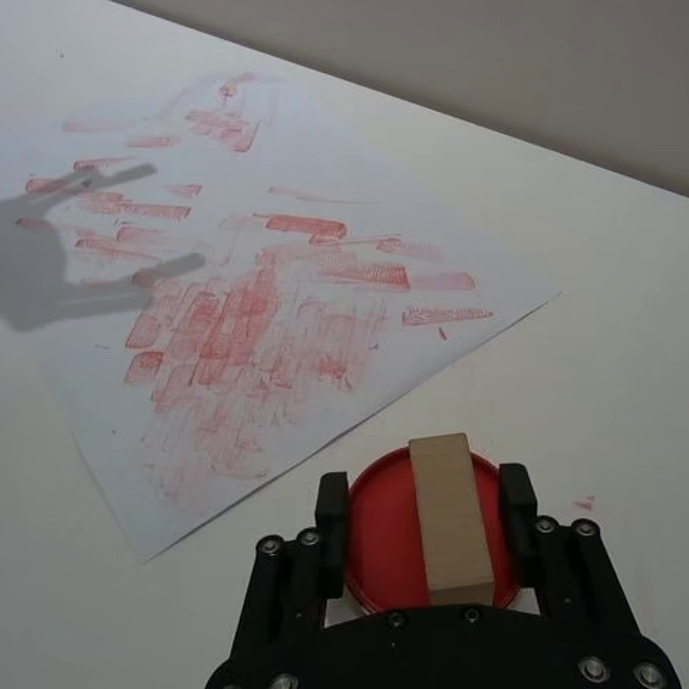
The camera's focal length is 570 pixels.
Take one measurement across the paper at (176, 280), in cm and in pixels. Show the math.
True size ≈ 21.4 cm
Edge pixels: (43, 365), (376, 153)
Apparent size = √((376 − 43)² + (365 − 153)²) = 395 px
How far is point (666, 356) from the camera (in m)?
0.259
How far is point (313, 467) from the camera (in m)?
0.215
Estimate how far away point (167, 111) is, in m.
0.365
